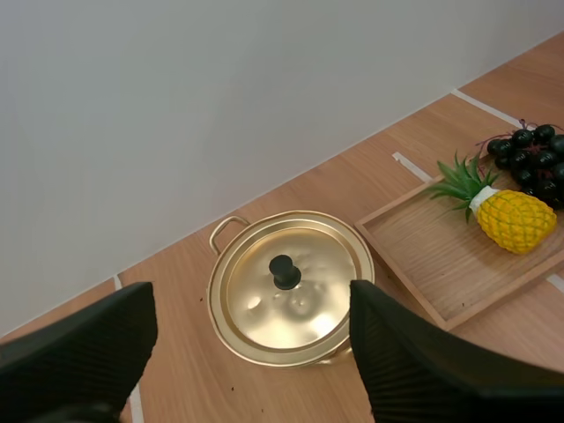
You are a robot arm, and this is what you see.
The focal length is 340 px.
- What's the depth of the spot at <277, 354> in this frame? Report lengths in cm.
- about 29.8cm
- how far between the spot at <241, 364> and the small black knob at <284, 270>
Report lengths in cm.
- about 13.5cm
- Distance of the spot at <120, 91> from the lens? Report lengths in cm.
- about 35.3cm
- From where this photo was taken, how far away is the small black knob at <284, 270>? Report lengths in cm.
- about 31.7cm
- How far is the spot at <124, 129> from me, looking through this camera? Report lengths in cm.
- about 37.9cm
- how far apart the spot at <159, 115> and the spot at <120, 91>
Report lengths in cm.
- about 4.7cm
